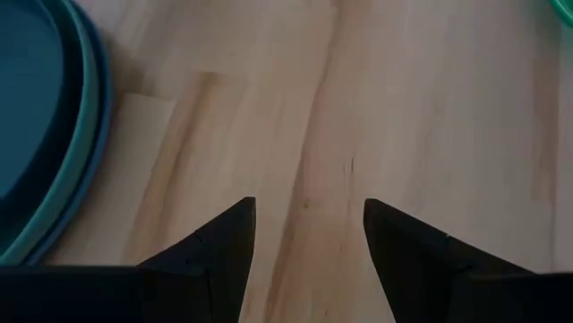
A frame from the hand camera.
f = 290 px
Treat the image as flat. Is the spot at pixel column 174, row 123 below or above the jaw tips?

above

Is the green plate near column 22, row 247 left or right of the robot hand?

left

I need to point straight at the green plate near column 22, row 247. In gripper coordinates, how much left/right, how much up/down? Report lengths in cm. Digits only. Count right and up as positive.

[-14.5, -3.3]

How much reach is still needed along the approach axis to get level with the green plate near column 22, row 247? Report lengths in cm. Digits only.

2.5

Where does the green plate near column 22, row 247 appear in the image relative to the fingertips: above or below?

below

